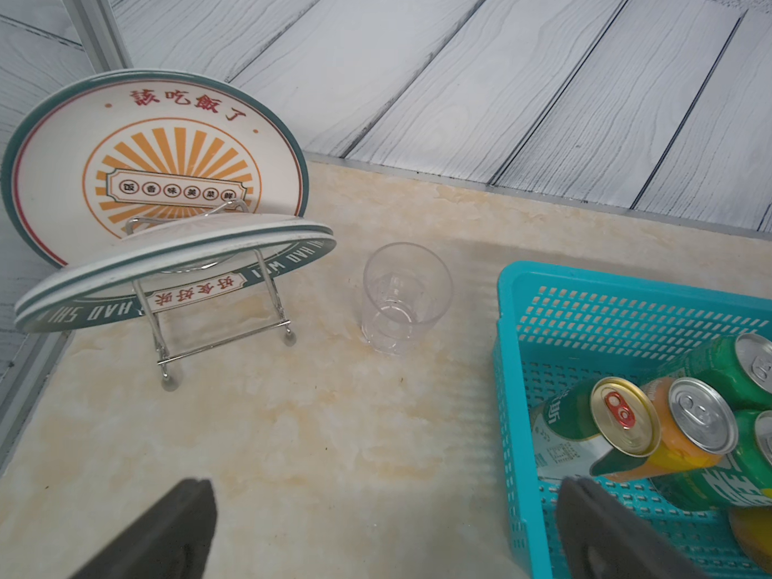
Along the tool axis, the orange can at (701, 436) sits beyond the tool tip by 13.0 cm.
For alignment with the orange can at (701, 436), the direction of travel is right.
